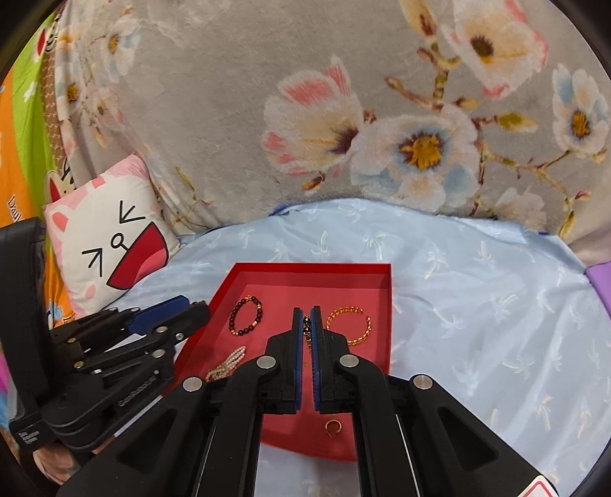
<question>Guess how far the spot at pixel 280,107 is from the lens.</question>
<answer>I'd estimate 30.3 cm.</answer>
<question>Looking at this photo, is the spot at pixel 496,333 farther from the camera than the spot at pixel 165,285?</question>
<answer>no</answer>
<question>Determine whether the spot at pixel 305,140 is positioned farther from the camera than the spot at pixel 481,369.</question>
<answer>yes</answer>
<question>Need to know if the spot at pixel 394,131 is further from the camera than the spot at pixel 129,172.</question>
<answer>no</answer>
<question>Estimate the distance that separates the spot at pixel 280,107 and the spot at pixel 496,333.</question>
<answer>About 43.4 cm, straight-line.</answer>
